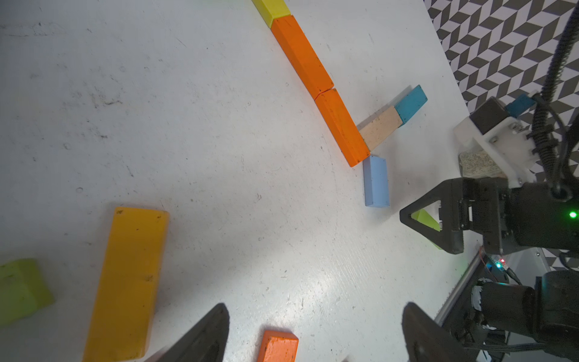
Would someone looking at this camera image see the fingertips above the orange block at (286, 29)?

No.

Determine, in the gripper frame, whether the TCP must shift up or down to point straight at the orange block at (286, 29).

Up.

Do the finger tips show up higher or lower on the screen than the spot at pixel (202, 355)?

Higher.

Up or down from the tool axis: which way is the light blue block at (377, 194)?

Down.

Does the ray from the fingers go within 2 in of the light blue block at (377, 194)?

No.

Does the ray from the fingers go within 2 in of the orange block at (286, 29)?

No.

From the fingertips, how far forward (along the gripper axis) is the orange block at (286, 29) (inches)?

8.7 in.

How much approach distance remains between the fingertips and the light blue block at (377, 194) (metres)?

0.166 m.

